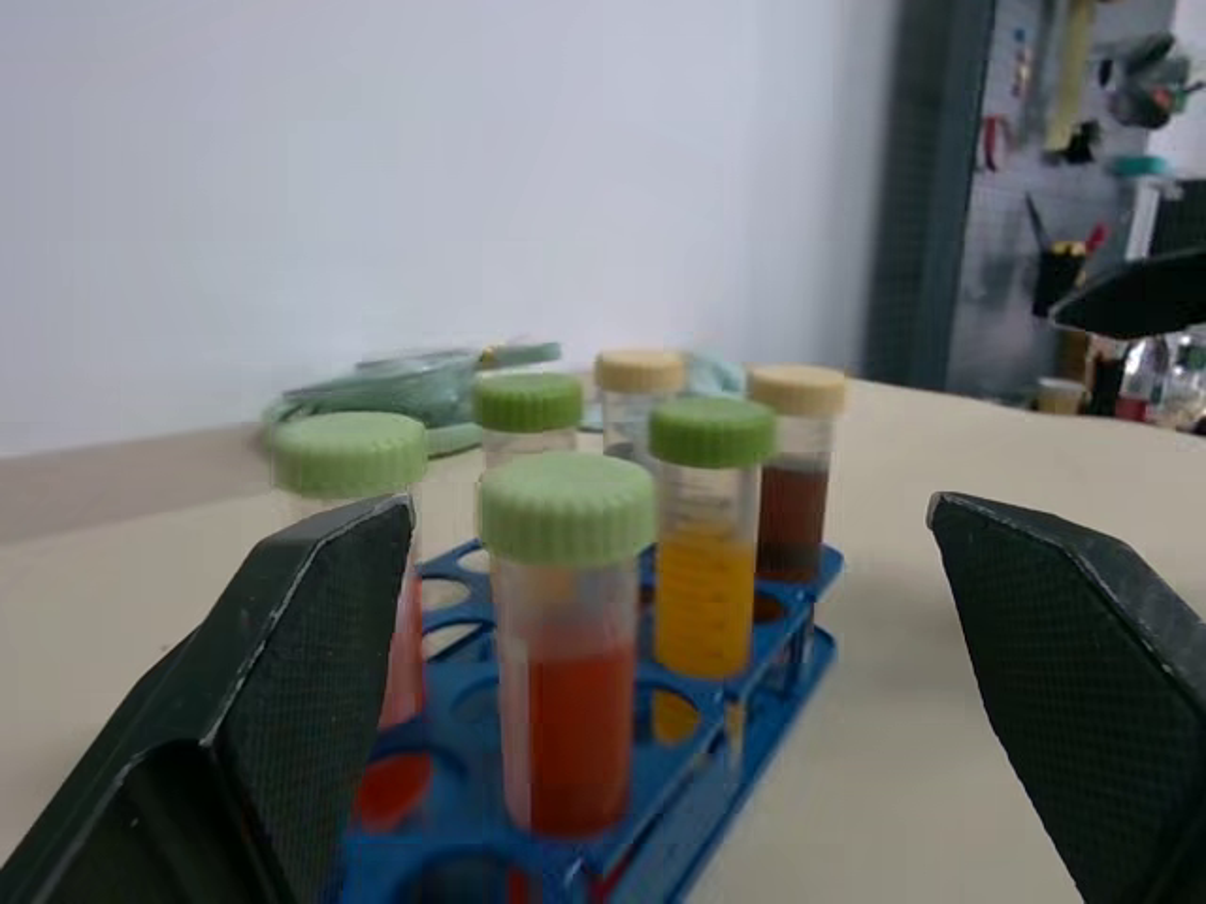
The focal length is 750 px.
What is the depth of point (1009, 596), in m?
0.082
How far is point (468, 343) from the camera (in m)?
0.779
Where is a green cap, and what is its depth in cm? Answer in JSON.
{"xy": [571, 509], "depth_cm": 13.3}
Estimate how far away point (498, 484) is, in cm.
14.1
